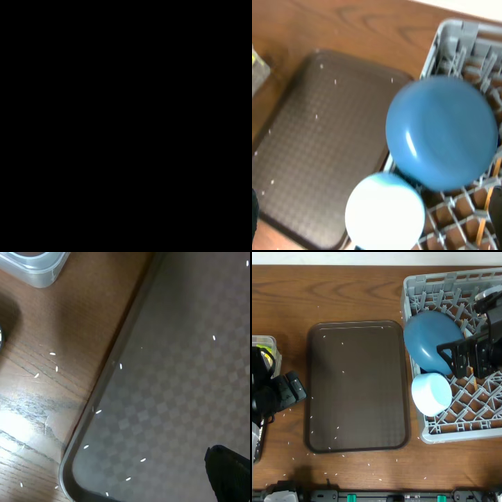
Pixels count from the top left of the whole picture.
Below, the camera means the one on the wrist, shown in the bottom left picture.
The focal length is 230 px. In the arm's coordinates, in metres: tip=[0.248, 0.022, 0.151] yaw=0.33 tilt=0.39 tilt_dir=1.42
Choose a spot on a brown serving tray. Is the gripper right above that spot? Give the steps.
Brown serving tray: pixel (211, 405)
Spot straight below the gripper: (73, 391)
Gap right in the image ≈ 0.171 m
Gap up in the image ≈ -0.020 m
Image right, in the arm's axes = (cos(yaw), sin(yaw)) = (cos(0.33), sin(0.33)) = (0.946, 0.324)
Image up, in the arm's axes = (-sin(yaw), cos(yaw)) = (-0.324, 0.946)
Move = gap right * image right + gap up * image up = 0.171 * (0.946, 0.324) + (-0.020) * (-0.324, 0.946) = (0.168, 0.036) m
Goal = tip + move = (0.248, 0.022) + (0.168, 0.036) = (0.416, 0.058) m
Length of the move = sqrt(0.168^2 + 0.036^2) = 0.172 m
Lined up (within 0.02 m)? 0.172 >= 0.02, so no
